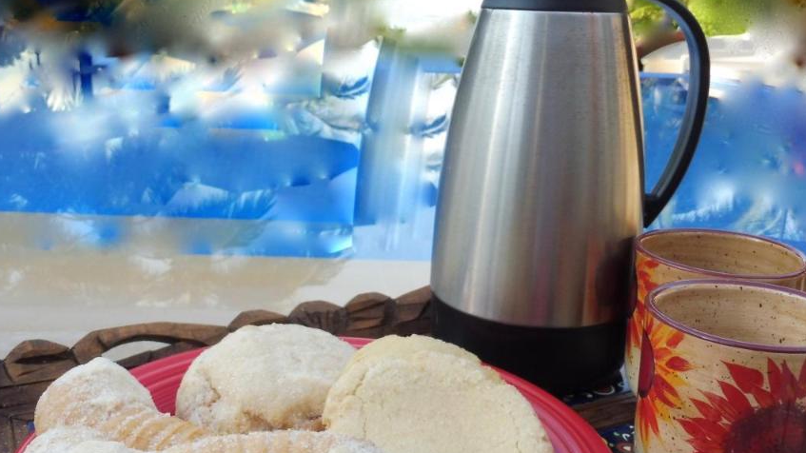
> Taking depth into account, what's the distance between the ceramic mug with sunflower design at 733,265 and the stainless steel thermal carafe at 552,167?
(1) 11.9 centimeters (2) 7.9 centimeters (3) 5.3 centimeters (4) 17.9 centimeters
(1) 11.9 centimeters
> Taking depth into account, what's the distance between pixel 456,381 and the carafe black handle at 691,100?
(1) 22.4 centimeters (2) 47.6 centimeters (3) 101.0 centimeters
(1) 22.4 centimeters
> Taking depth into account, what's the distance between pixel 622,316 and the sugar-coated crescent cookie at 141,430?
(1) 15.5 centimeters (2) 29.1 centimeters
(2) 29.1 centimeters
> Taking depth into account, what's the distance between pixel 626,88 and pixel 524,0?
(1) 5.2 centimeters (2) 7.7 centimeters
(2) 7.7 centimeters
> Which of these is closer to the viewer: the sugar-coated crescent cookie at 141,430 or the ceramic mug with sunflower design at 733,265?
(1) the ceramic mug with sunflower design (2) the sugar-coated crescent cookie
(2) the sugar-coated crescent cookie
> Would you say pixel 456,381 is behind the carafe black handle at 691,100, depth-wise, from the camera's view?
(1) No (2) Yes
(1) No
